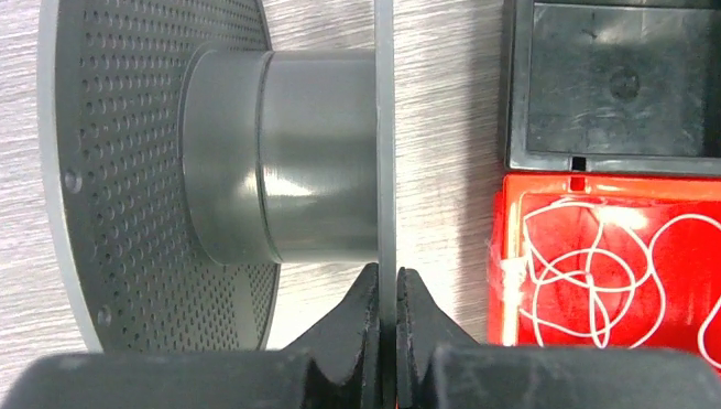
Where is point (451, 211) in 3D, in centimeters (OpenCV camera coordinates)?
(6.0, 0.4, 30.8)

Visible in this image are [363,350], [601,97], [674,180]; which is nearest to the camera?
[363,350]

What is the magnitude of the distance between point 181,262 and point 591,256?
0.25m

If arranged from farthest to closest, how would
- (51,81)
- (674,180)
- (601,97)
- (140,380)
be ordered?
(601,97) → (674,180) → (51,81) → (140,380)

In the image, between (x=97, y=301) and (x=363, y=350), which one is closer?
(x=363, y=350)

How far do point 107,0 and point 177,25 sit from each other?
0.113 feet

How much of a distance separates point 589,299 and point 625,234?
0.158 feet

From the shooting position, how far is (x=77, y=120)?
0.378ft

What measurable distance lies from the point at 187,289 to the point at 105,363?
13.3cm

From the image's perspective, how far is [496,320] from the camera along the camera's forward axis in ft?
0.79

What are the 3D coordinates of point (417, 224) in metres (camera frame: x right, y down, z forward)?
(0.038, 0.013, 0.310)

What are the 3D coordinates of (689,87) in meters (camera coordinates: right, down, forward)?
(0.211, -0.075, 0.289)

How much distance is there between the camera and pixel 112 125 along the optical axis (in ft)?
0.42

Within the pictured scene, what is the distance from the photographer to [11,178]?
331mm

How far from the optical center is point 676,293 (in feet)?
0.96

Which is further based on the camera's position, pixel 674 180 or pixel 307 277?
pixel 307 277

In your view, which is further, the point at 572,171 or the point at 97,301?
the point at 572,171

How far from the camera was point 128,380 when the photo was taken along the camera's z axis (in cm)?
3.3

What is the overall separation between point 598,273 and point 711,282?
7.4cm

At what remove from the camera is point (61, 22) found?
11.1 centimetres

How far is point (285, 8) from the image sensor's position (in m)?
0.31

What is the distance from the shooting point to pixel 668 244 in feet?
0.95

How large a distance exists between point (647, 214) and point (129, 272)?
29.4 cm
